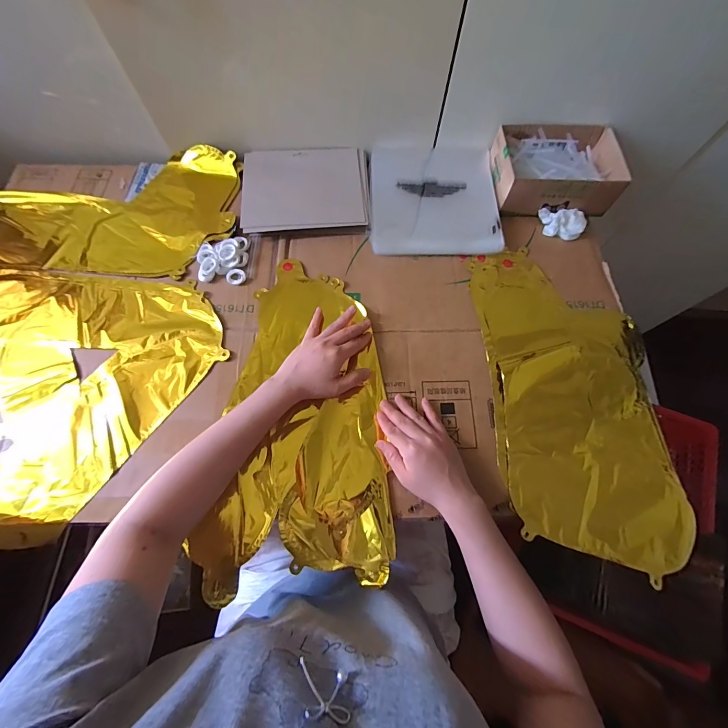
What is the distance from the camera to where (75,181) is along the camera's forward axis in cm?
58.2

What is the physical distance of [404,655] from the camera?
0.284m

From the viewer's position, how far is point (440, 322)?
0.500 m

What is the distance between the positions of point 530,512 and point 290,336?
14.97 inches

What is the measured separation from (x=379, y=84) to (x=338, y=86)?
0.068 m

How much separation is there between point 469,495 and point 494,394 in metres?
0.145

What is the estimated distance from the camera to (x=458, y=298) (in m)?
0.512

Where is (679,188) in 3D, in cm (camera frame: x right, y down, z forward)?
(102.8, -57.4, 111.8)

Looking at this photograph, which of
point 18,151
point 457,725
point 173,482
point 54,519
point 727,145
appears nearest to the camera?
point 457,725

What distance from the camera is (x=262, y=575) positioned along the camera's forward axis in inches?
20.12

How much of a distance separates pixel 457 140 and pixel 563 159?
185mm

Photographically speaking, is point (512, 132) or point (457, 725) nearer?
point (457, 725)

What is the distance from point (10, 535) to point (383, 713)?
0.457 meters

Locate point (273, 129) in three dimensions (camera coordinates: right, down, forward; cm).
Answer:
(-15.7, -40.6, 59.5)

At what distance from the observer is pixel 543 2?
0.503 metres

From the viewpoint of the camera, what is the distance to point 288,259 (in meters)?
0.532

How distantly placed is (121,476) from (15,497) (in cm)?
12.5

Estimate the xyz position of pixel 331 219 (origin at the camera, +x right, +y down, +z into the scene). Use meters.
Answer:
(-0.054, -0.239, 0.566)

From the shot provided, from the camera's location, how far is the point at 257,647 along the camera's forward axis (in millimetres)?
258

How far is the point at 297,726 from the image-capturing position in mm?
210

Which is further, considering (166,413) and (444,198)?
(444,198)

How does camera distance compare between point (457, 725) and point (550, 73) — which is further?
point (550, 73)

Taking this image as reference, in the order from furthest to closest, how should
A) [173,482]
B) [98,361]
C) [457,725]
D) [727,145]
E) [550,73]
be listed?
[727,145] > [550,73] > [98,361] > [173,482] > [457,725]
